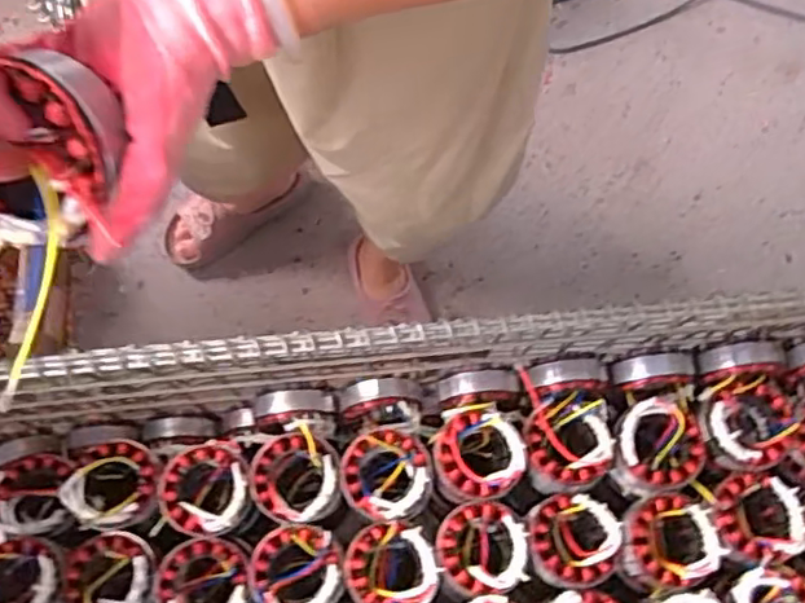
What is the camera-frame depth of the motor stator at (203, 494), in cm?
76.7
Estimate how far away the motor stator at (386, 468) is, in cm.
76.0
